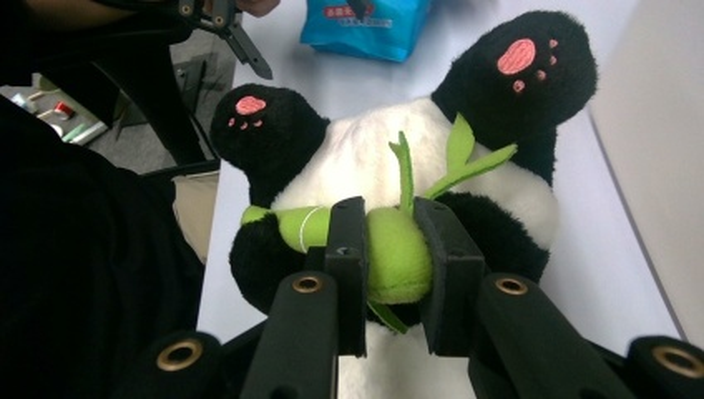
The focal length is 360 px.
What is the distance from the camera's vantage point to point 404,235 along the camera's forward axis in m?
0.092

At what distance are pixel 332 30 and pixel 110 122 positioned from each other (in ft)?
3.813

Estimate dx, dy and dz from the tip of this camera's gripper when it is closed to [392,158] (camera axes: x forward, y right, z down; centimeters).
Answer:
(2.7, 0.7, -2.2)

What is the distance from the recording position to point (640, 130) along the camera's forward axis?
0.243 metres

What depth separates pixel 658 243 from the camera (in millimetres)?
227

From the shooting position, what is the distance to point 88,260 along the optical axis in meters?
0.355

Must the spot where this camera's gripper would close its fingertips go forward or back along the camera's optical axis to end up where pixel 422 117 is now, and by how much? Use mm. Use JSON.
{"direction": "forward", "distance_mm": 35}

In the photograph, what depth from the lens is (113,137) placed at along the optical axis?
1340 mm

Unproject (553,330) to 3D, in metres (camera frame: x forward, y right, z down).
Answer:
(0.056, 0.032, 0.021)

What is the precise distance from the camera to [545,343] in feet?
0.177

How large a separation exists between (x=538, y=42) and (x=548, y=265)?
17.8 cm

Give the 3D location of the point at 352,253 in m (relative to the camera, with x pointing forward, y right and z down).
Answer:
(0.076, 0.000, 0.011)

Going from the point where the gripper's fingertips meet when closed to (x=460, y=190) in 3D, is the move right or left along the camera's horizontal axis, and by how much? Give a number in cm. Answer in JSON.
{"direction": "right", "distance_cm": 2.9}

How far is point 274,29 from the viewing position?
426 mm

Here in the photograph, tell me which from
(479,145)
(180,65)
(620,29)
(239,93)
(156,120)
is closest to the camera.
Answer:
(479,145)

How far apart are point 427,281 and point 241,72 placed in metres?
0.374

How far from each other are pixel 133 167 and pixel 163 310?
1068mm

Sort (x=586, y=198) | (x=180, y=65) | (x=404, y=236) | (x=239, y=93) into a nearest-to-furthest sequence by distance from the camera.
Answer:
(x=404, y=236) → (x=239, y=93) → (x=586, y=198) → (x=180, y=65)

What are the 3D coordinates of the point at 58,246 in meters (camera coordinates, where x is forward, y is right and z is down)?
(0.340, -0.278, 0.045)

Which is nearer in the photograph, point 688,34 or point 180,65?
point 688,34

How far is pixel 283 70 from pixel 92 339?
1.068ft

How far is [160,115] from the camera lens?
0.545 metres

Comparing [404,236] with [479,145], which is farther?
[479,145]

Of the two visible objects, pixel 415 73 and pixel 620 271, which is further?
pixel 415 73

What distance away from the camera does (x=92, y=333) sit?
340mm

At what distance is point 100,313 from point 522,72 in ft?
1.327

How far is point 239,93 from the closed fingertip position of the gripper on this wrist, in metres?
0.089
